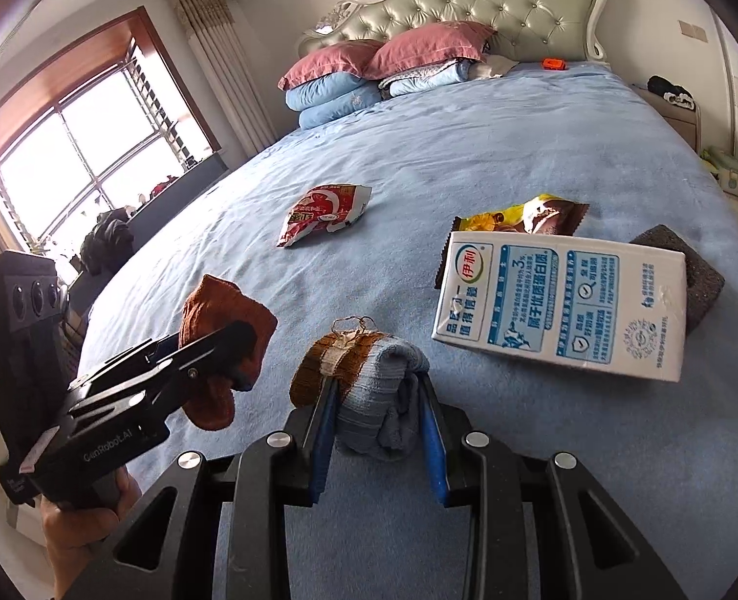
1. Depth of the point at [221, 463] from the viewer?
7.1cm
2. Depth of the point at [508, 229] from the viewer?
16.4cm
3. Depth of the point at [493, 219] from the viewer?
17.9cm
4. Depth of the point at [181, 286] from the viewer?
42.8cm
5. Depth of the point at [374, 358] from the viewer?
11.3cm
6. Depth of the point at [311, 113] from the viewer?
150.5cm
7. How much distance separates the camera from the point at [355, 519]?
10.6cm
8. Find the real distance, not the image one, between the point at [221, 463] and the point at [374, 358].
6.7cm
